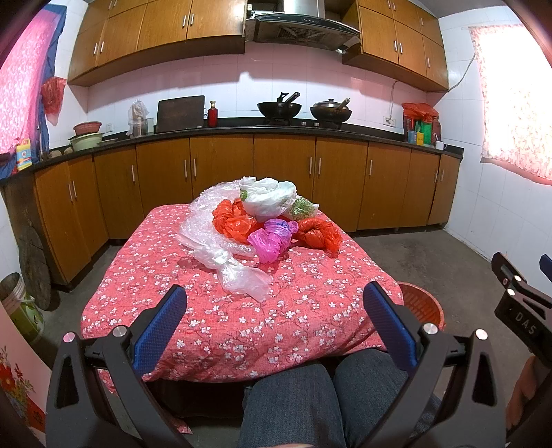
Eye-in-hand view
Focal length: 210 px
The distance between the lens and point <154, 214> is 59.4 cm.
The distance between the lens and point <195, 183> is 120.3 cm.
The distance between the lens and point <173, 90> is 138.4 cm.
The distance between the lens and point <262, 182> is 42.3 cm.
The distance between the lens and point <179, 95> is 141.5 cm.
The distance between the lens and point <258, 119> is 159.3 cm.
